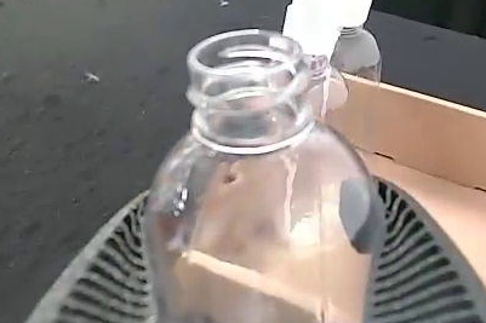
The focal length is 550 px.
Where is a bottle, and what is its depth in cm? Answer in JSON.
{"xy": [267, 223], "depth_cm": 10.5}
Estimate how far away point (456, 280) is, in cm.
9.5
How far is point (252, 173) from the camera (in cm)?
10.5
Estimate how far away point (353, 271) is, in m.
0.108
